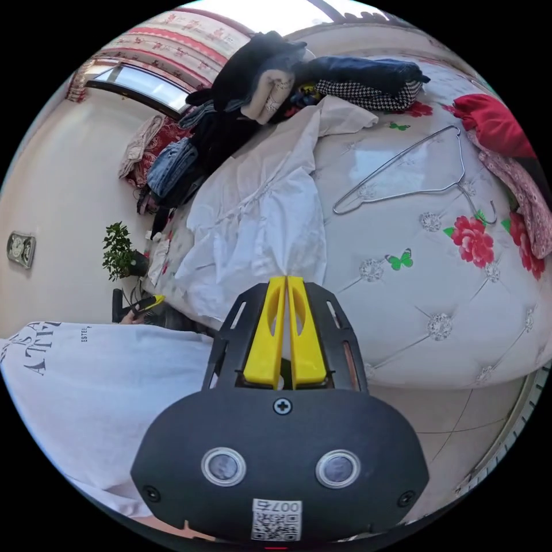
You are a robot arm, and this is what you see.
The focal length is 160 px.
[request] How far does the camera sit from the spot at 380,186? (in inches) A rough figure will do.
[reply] 9 in.
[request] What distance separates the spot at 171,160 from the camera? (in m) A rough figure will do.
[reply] 0.67 m.
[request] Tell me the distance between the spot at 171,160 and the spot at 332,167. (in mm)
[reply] 949 mm.
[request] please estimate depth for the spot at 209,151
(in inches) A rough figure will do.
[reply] 27 in.
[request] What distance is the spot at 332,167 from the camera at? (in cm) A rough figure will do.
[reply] 31 cm.
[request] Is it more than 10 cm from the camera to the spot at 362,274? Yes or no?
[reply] Yes.
